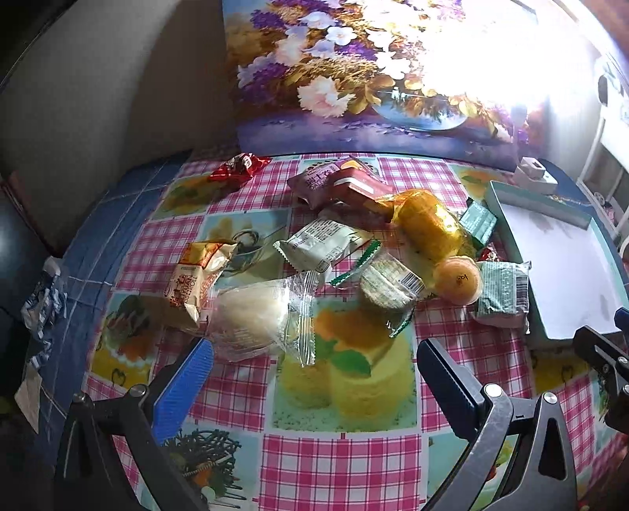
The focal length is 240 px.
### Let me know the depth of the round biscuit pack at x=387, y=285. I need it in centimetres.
19.8

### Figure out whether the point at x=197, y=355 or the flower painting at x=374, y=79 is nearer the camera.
point at x=197, y=355

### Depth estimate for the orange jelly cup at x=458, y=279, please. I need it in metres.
0.186

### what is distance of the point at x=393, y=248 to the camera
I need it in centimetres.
24.5

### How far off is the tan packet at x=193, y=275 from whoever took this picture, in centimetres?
20.2

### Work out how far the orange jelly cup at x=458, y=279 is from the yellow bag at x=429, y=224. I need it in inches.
2.3

